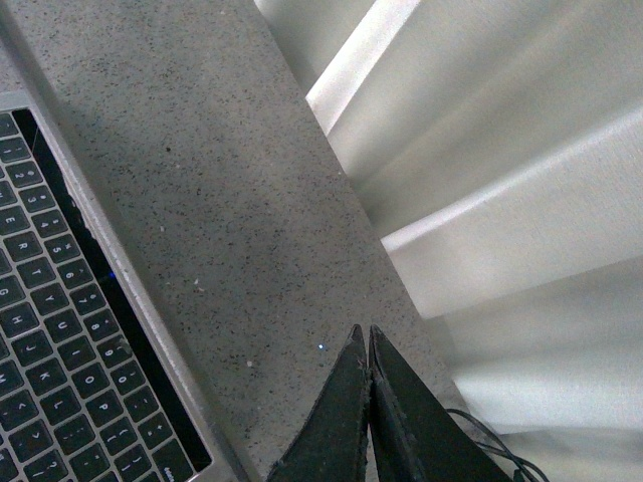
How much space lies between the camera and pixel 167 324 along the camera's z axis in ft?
0.900

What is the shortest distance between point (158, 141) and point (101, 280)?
4.94 inches

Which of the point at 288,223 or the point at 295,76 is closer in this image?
the point at 288,223

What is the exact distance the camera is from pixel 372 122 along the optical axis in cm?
36.2

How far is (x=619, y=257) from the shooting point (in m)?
0.246

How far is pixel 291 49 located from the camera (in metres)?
0.434

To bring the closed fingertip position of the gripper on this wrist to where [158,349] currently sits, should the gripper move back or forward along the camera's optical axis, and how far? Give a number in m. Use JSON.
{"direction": "forward", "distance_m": 0.164}

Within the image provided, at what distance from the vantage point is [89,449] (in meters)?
0.229

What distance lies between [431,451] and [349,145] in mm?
359

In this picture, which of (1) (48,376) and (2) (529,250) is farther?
(2) (529,250)

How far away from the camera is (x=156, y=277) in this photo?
0.288m

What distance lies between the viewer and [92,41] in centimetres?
32.4

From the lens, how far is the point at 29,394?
0.739 feet

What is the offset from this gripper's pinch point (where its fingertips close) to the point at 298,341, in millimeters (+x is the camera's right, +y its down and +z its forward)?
(-27, 55, 226)

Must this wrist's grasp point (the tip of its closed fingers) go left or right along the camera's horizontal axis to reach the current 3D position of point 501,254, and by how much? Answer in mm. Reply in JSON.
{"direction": "right", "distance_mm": 128}

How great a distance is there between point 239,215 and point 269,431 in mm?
171

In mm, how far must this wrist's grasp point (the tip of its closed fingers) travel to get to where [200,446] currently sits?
208

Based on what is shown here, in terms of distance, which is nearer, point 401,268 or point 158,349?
point 158,349

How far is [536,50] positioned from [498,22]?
1.61 inches

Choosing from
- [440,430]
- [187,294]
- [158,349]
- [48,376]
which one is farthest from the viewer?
[187,294]

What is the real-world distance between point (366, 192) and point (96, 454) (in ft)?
1.043

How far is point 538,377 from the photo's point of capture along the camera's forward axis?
323 mm

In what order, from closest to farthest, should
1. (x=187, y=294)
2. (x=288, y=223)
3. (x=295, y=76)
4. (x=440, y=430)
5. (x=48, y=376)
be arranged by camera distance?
(x=440, y=430), (x=48, y=376), (x=187, y=294), (x=288, y=223), (x=295, y=76)

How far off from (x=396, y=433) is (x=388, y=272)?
32.9 cm

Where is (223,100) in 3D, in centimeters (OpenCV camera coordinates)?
(-9.0, -13.4, 36.6)

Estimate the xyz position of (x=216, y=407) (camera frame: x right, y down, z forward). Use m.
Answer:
(-0.073, 0.111, 0.275)

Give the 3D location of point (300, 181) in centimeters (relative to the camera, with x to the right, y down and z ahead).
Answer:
(-2.0, -6.1, 37.9)
